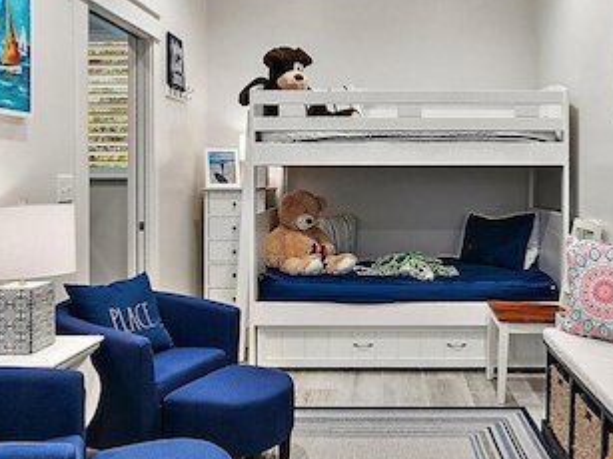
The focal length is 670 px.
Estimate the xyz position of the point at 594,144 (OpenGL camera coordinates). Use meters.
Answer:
(1.56, 0.46, -3.45)

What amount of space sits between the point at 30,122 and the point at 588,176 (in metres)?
2.76

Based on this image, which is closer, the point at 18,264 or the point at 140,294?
the point at 18,264

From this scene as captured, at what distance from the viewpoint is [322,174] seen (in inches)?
202

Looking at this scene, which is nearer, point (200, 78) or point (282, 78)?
point (282, 78)

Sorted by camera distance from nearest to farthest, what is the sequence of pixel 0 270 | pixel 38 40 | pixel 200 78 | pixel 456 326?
pixel 0 270 < pixel 38 40 < pixel 456 326 < pixel 200 78

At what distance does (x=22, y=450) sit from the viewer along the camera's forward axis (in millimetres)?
1531

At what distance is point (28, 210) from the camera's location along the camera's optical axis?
7.63ft

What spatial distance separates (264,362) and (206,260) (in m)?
0.89

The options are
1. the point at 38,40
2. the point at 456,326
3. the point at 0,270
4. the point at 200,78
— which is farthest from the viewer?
the point at 200,78

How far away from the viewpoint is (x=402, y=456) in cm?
291

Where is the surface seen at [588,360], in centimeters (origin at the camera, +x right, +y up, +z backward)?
(104, -48, -239)

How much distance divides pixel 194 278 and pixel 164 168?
0.99 meters

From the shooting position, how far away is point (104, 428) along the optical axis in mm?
2642

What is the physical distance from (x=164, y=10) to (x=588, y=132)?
2.67 m

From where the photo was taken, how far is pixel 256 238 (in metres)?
4.20

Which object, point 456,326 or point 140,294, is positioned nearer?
point 140,294

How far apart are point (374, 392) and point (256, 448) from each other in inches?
50.2

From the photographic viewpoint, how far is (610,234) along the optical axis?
3.20m

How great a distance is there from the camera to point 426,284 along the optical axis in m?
4.00

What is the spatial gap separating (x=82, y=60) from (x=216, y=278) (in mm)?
1890

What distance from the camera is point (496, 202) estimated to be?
4997 millimetres

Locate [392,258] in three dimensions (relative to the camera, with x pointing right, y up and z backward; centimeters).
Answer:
(60, -20, -462)
